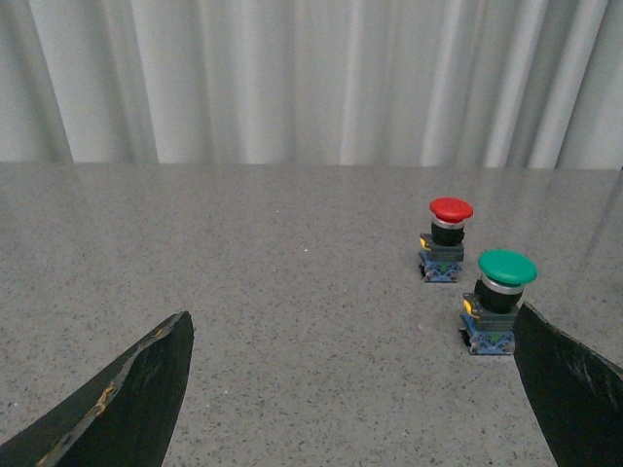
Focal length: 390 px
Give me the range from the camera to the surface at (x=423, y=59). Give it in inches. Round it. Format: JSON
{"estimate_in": 24}
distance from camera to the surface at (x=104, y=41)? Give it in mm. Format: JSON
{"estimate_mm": 604}
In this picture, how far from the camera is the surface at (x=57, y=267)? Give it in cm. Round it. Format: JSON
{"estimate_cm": 39}
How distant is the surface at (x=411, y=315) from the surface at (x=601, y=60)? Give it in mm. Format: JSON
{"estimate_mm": 573}
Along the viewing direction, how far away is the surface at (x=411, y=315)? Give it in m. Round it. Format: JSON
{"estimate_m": 0.33}
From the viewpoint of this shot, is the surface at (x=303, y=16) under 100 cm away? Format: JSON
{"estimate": true}
